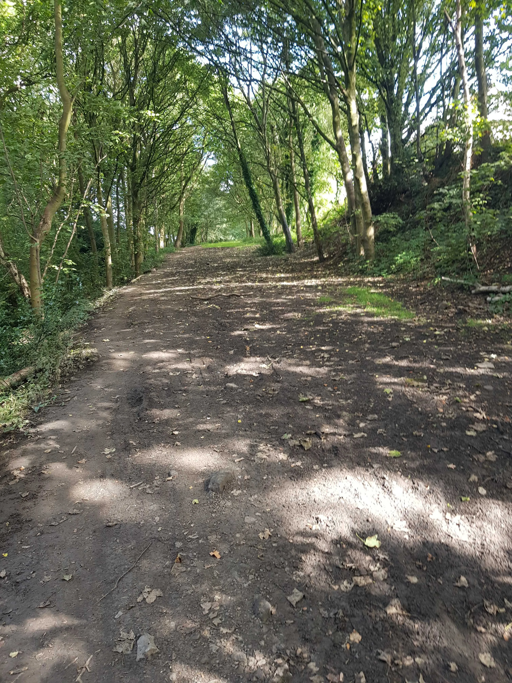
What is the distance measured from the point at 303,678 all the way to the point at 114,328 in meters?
9.09

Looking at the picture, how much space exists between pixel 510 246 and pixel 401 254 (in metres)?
3.74

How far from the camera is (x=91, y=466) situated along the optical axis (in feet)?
14.7

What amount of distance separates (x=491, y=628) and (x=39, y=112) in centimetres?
1322

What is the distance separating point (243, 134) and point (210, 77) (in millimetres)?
8383

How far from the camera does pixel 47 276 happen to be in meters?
12.0

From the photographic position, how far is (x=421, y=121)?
53.4ft

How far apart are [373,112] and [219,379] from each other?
653 inches

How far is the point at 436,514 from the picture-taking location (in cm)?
338

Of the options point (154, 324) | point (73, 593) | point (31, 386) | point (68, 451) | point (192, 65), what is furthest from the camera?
point (192, 65)

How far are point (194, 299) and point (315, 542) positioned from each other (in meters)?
11.0

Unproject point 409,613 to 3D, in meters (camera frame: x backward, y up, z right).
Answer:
(-2.63, -1.82, 1.03)

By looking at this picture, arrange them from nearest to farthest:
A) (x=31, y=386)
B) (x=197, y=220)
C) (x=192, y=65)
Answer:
(x=31, y=386) < (x=192, y=65) < (x=197, y=220)

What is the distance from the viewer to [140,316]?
1135cm

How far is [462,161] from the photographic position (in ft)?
44.0

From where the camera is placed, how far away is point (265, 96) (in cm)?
2072

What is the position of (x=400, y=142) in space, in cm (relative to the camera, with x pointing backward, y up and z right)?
(-1667, 843, 614)

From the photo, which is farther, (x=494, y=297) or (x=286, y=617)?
(x=494, y=297)

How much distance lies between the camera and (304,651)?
98.1 inches

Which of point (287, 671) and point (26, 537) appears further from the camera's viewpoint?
point (26, 537)

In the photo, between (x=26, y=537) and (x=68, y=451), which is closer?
(x=26, y=537)

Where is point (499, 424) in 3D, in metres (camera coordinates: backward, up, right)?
(-4.45, -0.94, 2.75)

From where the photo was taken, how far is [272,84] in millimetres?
18359
